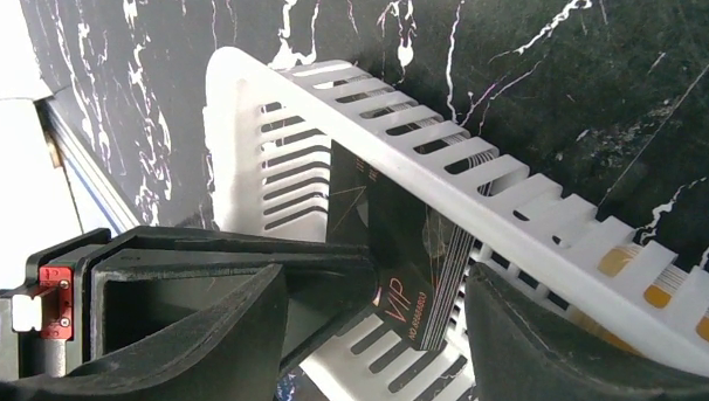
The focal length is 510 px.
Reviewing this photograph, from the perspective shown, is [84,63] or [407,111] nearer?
[407,111]

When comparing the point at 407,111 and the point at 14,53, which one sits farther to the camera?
the point at 14,53

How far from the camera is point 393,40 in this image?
14.9cm

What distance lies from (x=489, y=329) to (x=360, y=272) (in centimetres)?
5.3

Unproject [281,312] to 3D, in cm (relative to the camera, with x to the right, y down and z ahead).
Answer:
(-2.0, 3.1, 14.0)

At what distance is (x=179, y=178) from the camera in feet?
1.094

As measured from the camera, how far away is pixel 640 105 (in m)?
0.102

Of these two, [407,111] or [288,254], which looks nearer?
[407,111]

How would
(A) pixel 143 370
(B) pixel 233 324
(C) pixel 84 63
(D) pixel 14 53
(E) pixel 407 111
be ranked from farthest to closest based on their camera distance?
1. (D) pixel 14 53
2. (C) pixel 84 63
3. (E) pixel 407 111
4. (B) pixel 233 324
5. (A) pixel 143 370

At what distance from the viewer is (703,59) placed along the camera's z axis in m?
0.091

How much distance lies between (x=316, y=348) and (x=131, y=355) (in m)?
0.085

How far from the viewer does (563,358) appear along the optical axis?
76mm

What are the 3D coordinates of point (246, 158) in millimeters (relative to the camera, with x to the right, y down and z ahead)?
(-35, -14, 166)

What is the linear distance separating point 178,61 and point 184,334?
0.682 feet

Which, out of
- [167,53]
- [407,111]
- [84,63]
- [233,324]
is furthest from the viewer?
[84,63]

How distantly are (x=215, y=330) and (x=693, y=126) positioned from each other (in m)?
0.100

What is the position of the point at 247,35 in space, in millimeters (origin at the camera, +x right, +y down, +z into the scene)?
(-43, -66, 207)

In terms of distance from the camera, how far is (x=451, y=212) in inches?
4.06

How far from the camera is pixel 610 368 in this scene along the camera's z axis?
0.232 feet

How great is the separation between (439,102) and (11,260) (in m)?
0.715

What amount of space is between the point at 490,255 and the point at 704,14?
2.95 inches

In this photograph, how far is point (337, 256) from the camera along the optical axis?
16.0 cm

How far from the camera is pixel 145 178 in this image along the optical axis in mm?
391
